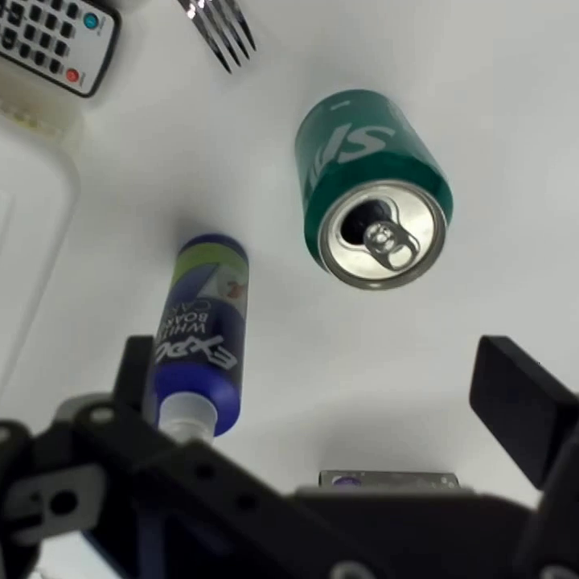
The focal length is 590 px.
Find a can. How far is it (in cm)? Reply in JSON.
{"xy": [377, 198], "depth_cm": 24.5}
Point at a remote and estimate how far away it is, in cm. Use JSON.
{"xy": [52, 34], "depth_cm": 31.4}
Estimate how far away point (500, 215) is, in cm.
36.1
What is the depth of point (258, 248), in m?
0.39
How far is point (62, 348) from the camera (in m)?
0.46
